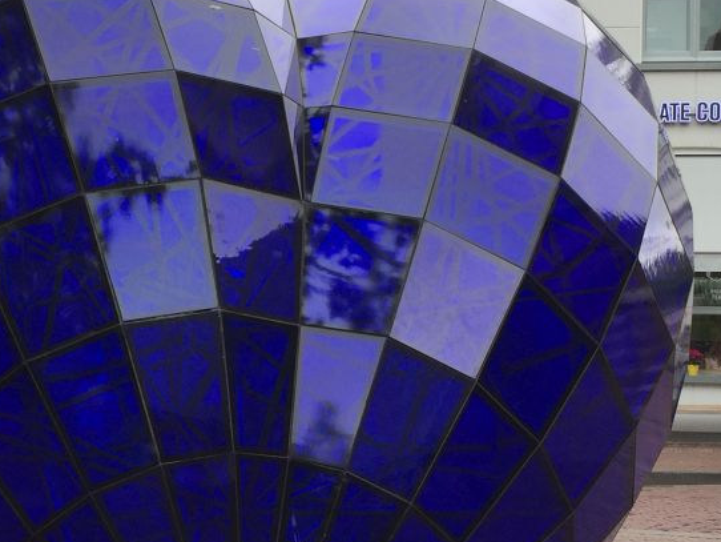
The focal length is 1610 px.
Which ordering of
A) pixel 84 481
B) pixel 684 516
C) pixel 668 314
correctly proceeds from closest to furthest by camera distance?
pixel 84 481 → pixel 668 314 → pixel 684 516

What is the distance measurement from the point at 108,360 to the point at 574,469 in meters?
1.72

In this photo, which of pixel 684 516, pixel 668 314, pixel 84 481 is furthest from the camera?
pixel 684 516

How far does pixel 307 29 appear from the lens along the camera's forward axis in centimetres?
582

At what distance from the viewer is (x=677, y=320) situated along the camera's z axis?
6.29 meters

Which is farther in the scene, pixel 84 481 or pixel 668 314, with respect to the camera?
pixel 668 314

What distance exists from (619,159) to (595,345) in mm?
764

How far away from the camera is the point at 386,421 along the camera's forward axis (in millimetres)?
5172

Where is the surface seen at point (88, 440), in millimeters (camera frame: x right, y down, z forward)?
(-858, 533, 5026)

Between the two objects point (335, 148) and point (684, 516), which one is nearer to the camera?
point (335, 148)

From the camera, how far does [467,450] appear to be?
5322mm

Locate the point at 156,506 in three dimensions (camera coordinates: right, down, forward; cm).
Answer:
(-64, 74, 500)

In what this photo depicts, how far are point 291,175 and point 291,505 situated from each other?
1.09m

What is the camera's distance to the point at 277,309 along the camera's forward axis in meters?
5.12

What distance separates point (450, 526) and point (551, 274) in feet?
3.07

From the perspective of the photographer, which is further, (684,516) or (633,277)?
(684,516)

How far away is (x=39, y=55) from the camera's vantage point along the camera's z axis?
528 cm

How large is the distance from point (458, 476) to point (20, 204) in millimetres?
1679

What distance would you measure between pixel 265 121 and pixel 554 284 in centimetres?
114

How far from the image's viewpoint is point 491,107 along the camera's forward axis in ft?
18.8

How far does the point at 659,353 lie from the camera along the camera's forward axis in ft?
19.8

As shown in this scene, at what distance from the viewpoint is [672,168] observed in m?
6.57

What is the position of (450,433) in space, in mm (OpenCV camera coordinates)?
(293, 532, 5281)
